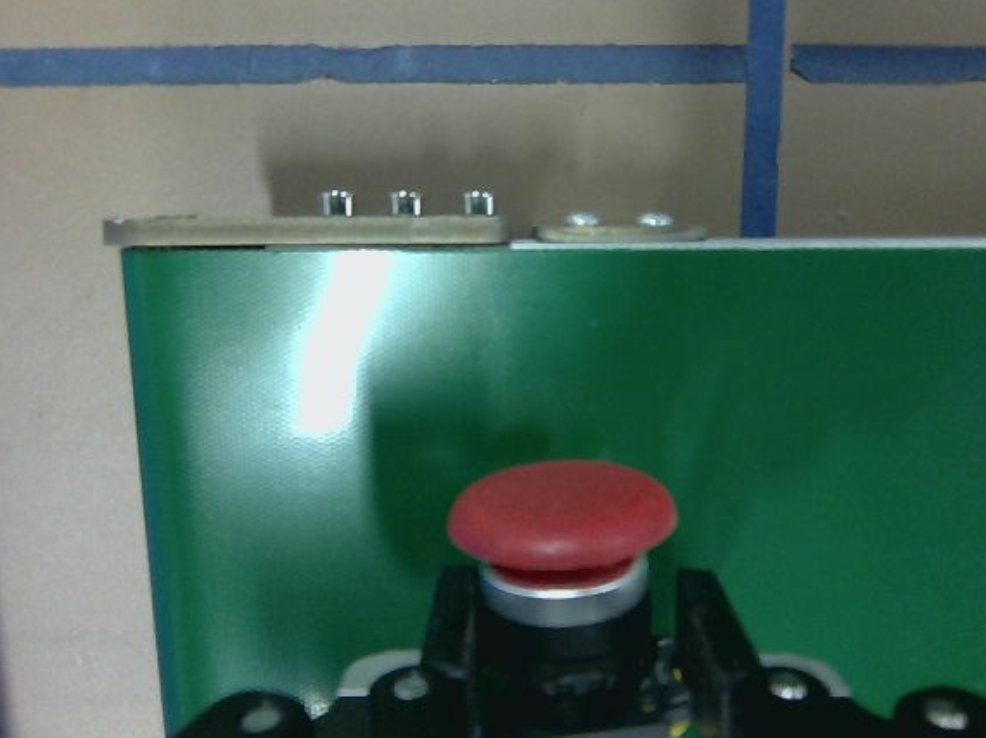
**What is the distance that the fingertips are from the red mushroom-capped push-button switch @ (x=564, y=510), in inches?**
1.3 in

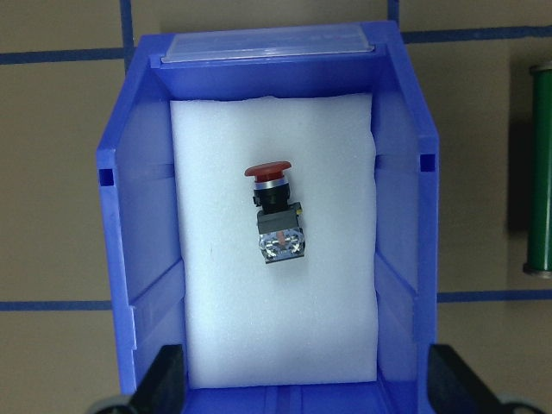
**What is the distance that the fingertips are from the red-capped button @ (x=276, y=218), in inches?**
6.5 in

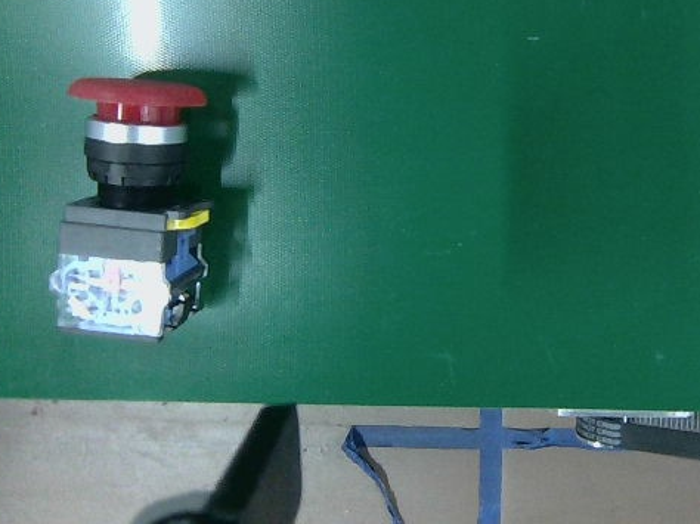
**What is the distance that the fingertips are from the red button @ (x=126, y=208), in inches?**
5.2 in

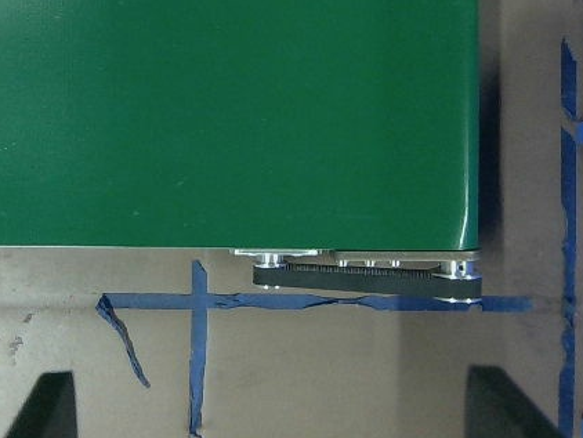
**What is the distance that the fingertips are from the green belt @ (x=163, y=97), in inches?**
8.2 in

